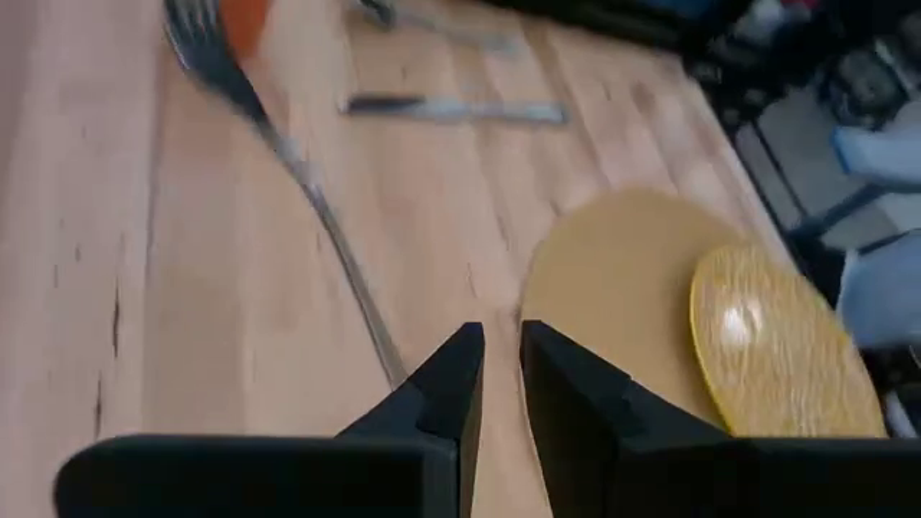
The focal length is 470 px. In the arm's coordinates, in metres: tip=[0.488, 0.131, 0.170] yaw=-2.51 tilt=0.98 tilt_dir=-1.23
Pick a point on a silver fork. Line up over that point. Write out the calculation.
Silver fork: at (196, 33)
Where the gripper would land: (361, 461)
Error right in the picture ≈ -0.146 m
Error up in the picture ≈ 0.251 m
Picture right, in the arm's axes = (cos(yaw), sin(yaw)) = (cos(-2.51), sin(-2.51)) = (-0.807, -0.590)
Picture up, in the arm's axes = (-sin(yaw), cos(yaw)) = (0.590, -0.807)
Move = error right × picture right + error up × picture up = -0.146 × (-0.807, -0.590) + 0.251 × (0.590, -0.807) = (0.266, -0.116) m
Goal = tip + move = (0.488, 0.131) + (0.266, -0.116) = (0.754, 0.015) m
Distance to move = √(0.266² + (-0.116)²) = 0.290 m
Lined up already (within 0.02 m)? 0.290 ≥ 0.02, so no
